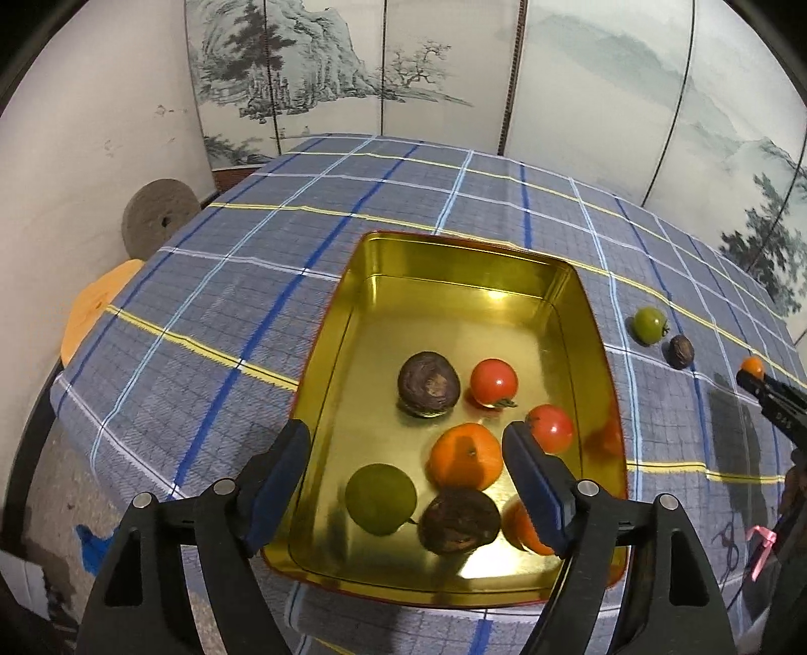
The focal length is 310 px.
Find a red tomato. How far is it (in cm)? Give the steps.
Location: (495, 382)
Opposite edges: (490, 408), (497, 358)
Size in the image = √((497 − 490)² + (408 − 358)²) = 50 px
Actual size ≈ 3.2 cm
Distance from the camera = focal length × actual size ÷ size in the image = 310 × 3.2 ÷ 50 = 19.8 cm
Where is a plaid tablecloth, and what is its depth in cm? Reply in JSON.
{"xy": [226, 302], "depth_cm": 24.9}
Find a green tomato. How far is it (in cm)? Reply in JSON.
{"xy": [649, 326], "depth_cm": 22.3}
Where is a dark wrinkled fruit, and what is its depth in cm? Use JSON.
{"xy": [458, 520], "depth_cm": 12.6}
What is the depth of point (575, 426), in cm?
19.0
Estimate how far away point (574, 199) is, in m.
0.425
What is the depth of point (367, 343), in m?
0.225
